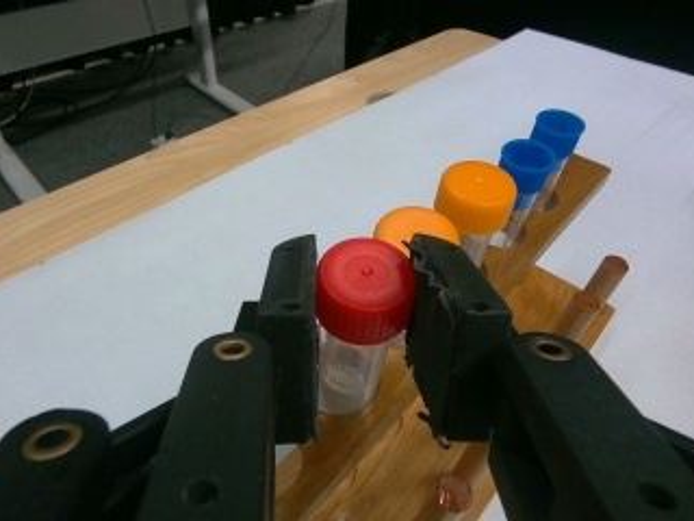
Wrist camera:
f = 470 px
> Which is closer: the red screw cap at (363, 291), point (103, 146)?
the red screw cap at (363, 291)
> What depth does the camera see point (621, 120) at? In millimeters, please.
about 439 mm
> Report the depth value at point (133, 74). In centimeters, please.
about 184.4 cm
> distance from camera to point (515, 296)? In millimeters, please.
about 254 mm
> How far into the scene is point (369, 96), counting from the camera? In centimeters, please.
about 49.1 cm
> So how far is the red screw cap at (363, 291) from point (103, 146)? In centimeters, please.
about 164.8 cm
